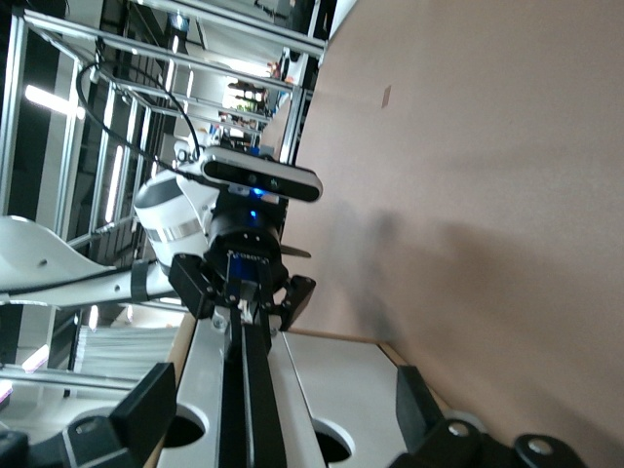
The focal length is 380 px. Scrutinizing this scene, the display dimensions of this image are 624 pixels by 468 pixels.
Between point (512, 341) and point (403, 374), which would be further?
point (512, 341)

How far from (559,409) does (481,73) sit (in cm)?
26.9

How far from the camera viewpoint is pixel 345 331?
20.83 inches

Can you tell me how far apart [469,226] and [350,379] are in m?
0.15

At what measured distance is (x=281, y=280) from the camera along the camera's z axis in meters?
0.35

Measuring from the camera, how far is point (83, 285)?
54.4cm

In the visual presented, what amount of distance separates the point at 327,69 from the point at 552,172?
91.8 cm

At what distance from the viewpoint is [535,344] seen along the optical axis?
8.78 inches

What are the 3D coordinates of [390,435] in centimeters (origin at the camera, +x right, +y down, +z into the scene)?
(4.5, 11.8, 22.2)

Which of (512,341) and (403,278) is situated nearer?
(512,341)

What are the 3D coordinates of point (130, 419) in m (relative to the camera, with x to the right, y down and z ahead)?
(-0.056, 0.056, 0.113)

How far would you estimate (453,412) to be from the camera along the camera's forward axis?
277mm

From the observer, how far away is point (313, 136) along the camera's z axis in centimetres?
103.9

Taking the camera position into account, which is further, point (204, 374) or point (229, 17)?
point (229, 17)

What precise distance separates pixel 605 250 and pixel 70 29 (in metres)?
2.04

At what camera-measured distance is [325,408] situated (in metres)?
0.23

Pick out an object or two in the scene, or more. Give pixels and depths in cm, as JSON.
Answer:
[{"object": "top drawer", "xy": [219, 390], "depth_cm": 22.2}]

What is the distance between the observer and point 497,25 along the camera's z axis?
0.32 m
